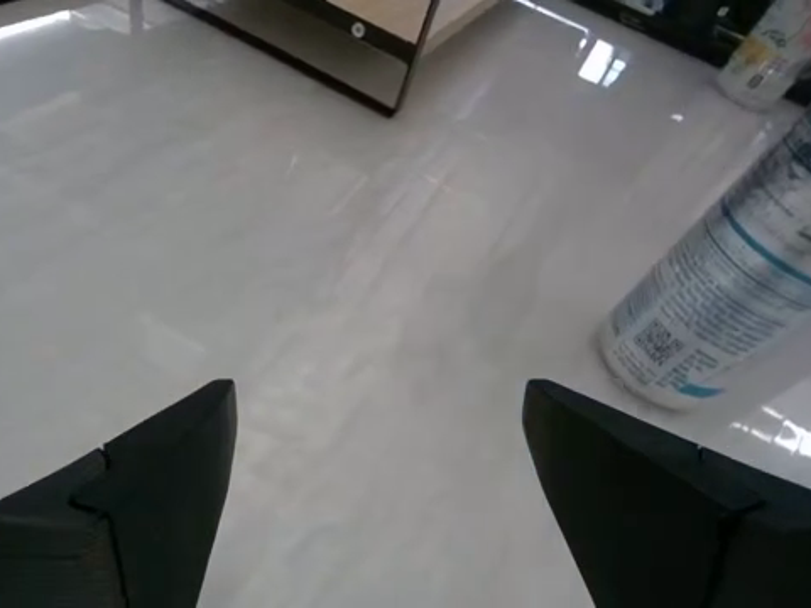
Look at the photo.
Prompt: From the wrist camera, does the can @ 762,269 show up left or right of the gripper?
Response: right

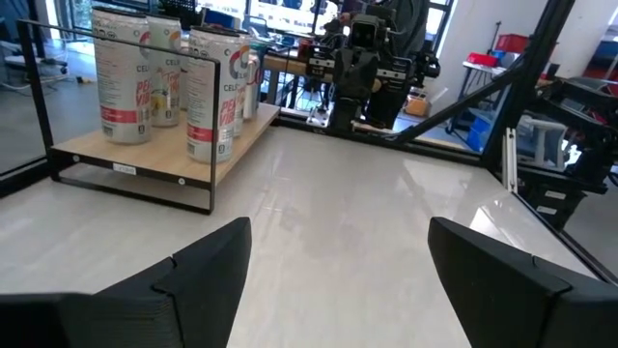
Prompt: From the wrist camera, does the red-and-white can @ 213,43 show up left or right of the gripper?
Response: left

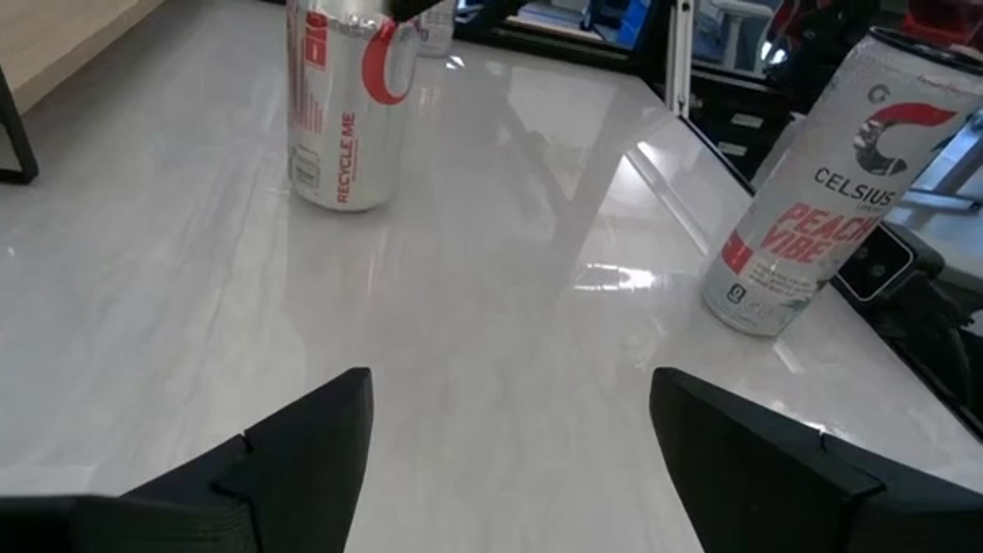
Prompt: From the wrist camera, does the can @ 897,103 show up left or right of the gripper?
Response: right

